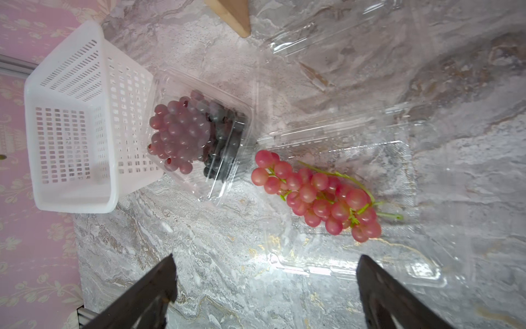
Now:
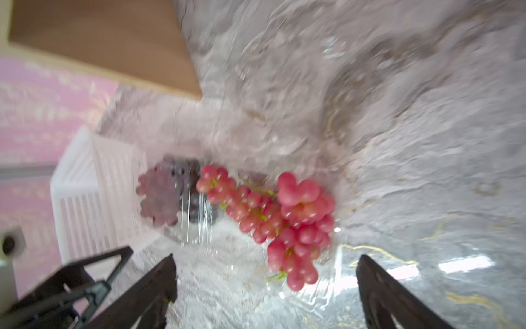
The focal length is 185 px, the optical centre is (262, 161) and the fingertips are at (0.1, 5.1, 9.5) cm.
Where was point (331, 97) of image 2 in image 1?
[420, 81]
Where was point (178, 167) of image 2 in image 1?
[212, 111]
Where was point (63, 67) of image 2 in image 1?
out of view
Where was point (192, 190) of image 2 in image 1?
[224, 144]
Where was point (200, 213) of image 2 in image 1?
[223, 170]
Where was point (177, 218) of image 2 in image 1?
[192, 166]
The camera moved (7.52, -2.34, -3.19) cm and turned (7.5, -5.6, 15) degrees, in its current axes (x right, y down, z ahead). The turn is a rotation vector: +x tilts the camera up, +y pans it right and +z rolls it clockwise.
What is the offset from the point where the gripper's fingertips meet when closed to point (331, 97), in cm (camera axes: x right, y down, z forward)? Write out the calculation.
In image 1: (420, 81)
Lens distortion: small
Without the rotation = (420, 81) rotated by (-7.5, 5.6, -15) degrees = (418, 62)
Parallax in x = 418 - 331 = 87 px
Pixels from centre = 418 - 262 = 156 px
Depth = (focal length * move right - pixels from centre * move ahead) / parallax = (185 * 7.52 - 156 * (-3.19)) / 87 = (1391.2 - (-497.64)) / 87 = 1888.84 / 87 = 21.7 cm
Right of the camera ~ 8.1 cm
Down from the camera ~ -7.0 cm
Offset = (right, down, depth) - fingertips = (8.1, -7.0, 21.7) - (0.1, 5.1, 9.5) = (8.0, -12.1, 12.2) cm
Is that point where the fingertips would close? no
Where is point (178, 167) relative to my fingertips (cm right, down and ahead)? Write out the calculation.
In image 1: (212, 111)
Lens distortion: small
Without the rotation = (212, 111) rotated by (-7.5, 5.6, -15) degrees = (224, 148)
Parallax in x = 224 - 178 = 46 px
Pixels from centre = 224 - 262 = -38 px
Depth = (focal length * move right - pixels from centre * move ahead) / parallax = (185 * 7.52 - (-38) * (-3.19)) / 46 = (1391.2 - 121.22) / 46 = 1269.98 / 46 = 27.6 cm
Right of the camera = (x - centre x) * depth / focal length = (178 - 262) * 27.6 / 185 = -12.5 cm
Down from the camera = (y - centre y) * depth / focal length = (167 - 161) * 27.6 / 185 = 0.9 cm
Offset = (right, down, depth) - fingertips = (-12.5, 0.9, 27.6) - (0.1, 5.1, 9.5) = (-12.6, -4.2, 18.1) cm
Is that point where the fingertips would close? no
